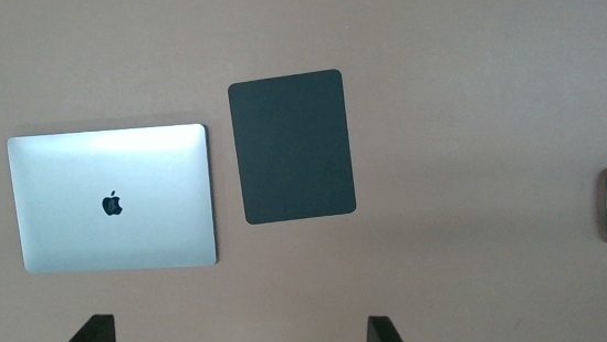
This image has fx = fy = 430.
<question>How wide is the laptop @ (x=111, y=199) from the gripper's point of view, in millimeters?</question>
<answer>210 mm.</answer>
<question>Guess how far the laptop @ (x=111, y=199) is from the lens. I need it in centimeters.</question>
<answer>64.6 cm.</answer>
